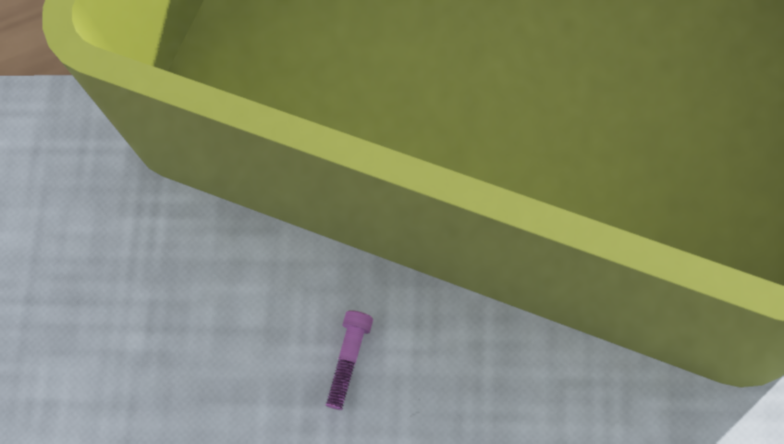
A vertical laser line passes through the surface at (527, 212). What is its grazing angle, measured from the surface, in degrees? 90 degrees.
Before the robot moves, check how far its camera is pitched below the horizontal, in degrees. 70 degrees.
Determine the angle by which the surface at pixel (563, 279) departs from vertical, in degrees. 0 degrees.
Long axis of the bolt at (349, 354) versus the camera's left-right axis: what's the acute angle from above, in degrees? 75 degrees.
